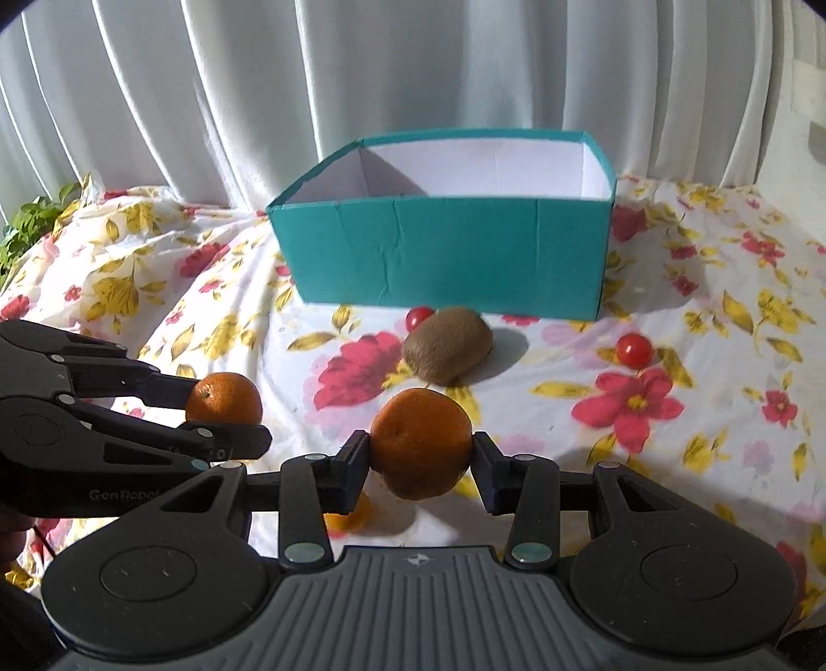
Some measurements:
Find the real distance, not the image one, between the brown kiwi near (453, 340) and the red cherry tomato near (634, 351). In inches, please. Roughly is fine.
About 5 in
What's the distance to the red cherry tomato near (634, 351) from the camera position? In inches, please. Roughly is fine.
About 10 in
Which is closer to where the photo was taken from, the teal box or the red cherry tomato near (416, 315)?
The teal box
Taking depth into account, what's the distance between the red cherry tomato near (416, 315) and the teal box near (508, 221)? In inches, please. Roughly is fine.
About 4 in
